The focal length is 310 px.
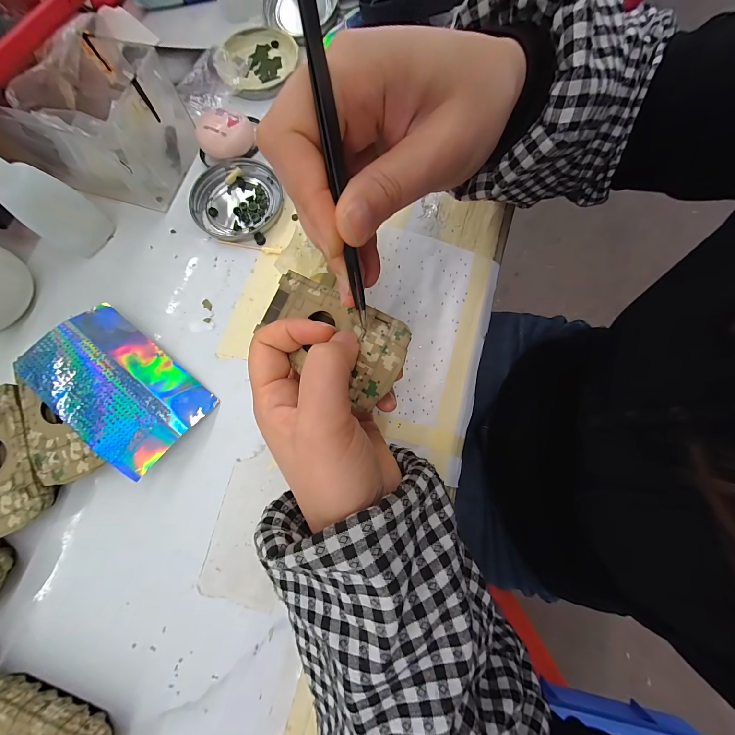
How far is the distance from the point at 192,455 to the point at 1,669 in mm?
173

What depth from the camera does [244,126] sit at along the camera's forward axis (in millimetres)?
271

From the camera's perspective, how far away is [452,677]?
0.127 m

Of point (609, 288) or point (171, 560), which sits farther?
point (609, 288)

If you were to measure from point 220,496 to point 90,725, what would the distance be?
13.8 centimetres

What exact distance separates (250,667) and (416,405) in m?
0.203

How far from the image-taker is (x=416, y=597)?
0.426 feet

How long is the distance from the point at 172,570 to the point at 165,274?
23.0cm

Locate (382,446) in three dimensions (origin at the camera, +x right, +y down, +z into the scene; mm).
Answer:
(9, 46, 179)

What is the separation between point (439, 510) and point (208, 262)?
26.1cm

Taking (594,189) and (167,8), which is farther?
(167,8)

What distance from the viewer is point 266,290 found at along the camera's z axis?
0.258 meters

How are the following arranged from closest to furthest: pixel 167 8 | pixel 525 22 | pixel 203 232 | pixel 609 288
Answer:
pixel 525 22 → pixel 203 232 → pixel 167 8 → pixel 609 288

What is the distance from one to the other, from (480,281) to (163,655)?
0.348 m

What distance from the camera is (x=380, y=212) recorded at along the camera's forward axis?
0.119 meters

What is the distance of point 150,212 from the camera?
0.907 feet

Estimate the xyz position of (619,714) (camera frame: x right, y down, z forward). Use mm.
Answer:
(318, 437, 389)

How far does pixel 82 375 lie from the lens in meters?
0.219

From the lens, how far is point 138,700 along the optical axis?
0.198 metres

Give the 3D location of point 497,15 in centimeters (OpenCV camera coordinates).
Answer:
(6.5, -17.5, 15.3)

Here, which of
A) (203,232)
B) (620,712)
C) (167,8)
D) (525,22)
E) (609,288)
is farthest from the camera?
(609,288)

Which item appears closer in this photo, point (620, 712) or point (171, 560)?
point (171, 560)

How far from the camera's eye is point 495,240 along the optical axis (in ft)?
0.861
